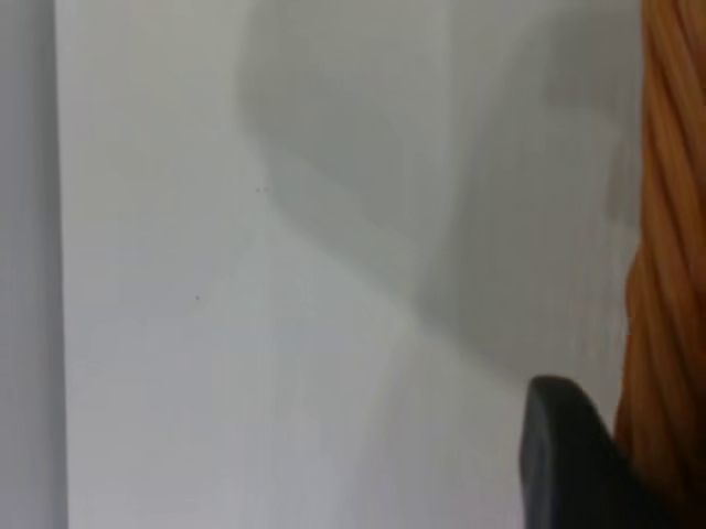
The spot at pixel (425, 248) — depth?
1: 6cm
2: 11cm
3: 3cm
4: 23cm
4: 23cm
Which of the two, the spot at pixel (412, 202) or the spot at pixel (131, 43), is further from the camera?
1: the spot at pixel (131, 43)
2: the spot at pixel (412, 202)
1: the spot at pixel (131, 43)
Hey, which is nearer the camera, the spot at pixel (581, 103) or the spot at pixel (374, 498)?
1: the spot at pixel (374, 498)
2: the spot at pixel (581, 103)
2: the spot at pixel (581, 103)
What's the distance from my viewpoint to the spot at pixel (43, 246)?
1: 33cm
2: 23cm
1: 33cm
